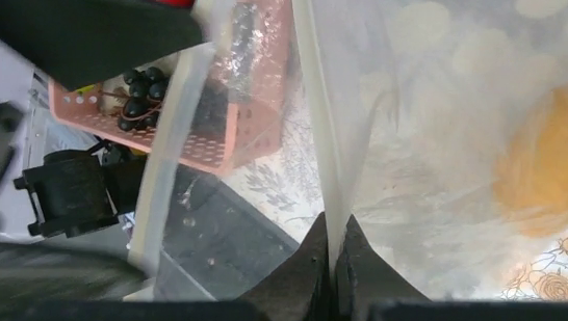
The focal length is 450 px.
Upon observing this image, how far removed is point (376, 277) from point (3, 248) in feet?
0.280

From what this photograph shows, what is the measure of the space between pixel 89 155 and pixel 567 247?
1.511ft

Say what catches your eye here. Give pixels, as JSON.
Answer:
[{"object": "zipper", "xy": [308, 64]}, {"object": "pink basket", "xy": [248, 132]}]

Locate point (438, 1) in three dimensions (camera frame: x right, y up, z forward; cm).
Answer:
(10.9, 11.3, 30.7)

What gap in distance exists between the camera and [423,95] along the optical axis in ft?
1.034

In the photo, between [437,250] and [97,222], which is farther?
[97,222]

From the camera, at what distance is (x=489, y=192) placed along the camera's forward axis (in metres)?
0.323

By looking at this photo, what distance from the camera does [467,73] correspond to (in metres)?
0.311

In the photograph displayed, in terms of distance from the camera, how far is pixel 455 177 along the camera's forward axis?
32.2 centimetres

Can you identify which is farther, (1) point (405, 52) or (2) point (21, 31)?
(1) point (405, 52)

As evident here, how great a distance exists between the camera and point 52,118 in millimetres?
726

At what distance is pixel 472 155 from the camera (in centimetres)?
31.9

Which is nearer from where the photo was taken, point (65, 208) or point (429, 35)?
point (429, 35)

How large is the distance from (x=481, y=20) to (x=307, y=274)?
281mm

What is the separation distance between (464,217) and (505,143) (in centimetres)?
6.3

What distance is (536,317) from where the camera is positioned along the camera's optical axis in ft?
0.100

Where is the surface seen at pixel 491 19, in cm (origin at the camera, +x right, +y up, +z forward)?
(14.7, 10.0, 30.2)

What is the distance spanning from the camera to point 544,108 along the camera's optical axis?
0.982 ft
